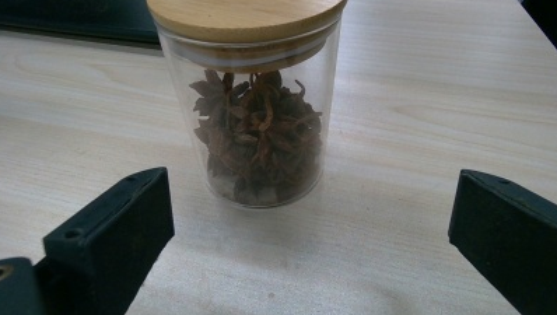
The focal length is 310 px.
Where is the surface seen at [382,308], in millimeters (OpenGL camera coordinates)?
(39, -56, -112)

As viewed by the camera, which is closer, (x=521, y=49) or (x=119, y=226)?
(x=119, y=226)

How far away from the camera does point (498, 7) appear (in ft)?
0.99

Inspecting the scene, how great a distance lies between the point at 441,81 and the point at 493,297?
0.15m

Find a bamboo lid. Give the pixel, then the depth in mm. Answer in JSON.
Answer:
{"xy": [249, 13], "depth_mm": 87}

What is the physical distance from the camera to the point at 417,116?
0.19m

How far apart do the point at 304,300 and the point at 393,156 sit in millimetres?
91

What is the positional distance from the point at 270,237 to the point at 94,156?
0.368ft

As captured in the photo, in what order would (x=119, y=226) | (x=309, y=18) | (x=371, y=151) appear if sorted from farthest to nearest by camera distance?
(x=371, y=151)
(x=309, y=18)
(x=119, y=226)

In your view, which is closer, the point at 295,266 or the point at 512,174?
the point at 295,266

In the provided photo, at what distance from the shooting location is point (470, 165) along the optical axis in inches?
6.25

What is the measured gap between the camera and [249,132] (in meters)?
0.11

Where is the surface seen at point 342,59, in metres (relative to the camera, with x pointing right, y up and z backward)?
(0.050, 0.076, -0.236)

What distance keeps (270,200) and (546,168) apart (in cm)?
14.5

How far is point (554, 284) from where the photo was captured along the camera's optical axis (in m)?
0.06

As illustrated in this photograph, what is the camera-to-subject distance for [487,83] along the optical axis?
0.687 feet

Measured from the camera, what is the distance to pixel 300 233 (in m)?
0.14

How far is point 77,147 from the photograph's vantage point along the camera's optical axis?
0.17 m
